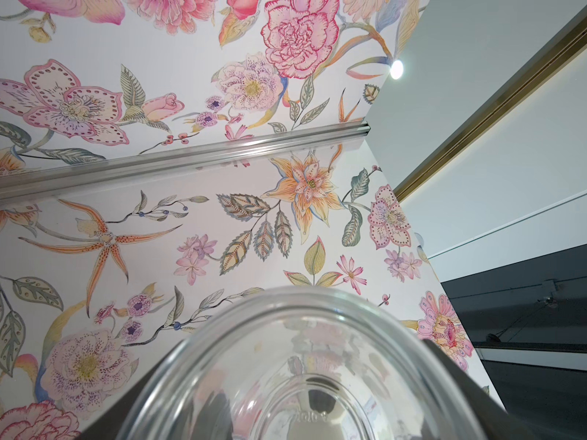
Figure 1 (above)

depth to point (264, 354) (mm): 90
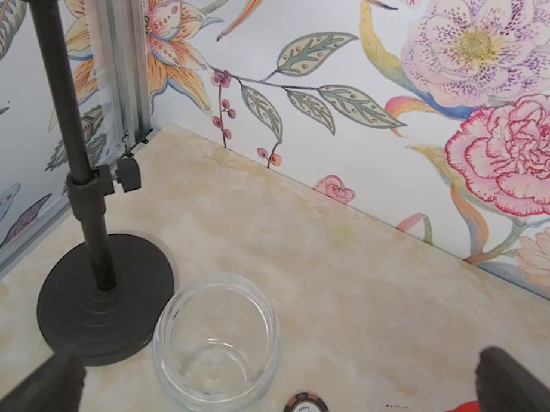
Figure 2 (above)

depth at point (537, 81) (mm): 310
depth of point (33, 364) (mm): 341
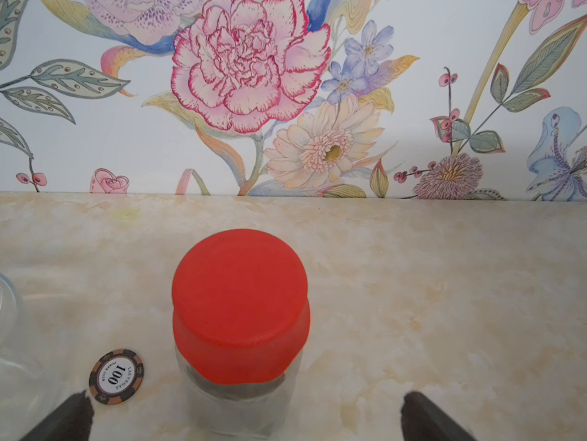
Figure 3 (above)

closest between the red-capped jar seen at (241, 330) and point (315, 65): red-capped jar seen at (241, 330)
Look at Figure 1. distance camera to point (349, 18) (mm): 429
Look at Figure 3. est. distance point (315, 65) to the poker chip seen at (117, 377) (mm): 324
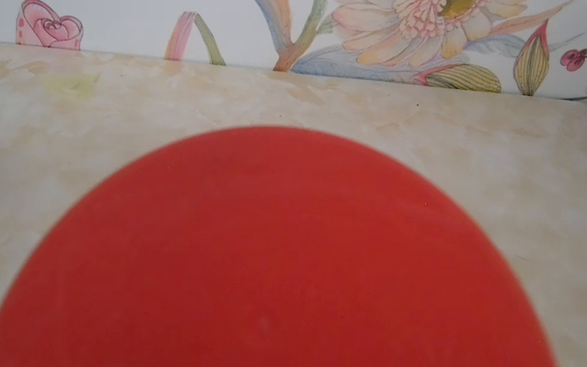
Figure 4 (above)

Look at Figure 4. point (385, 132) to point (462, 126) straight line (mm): 59
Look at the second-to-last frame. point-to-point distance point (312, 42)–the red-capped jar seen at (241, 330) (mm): 285
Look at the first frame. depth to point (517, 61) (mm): 1117
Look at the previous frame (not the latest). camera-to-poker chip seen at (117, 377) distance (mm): 221
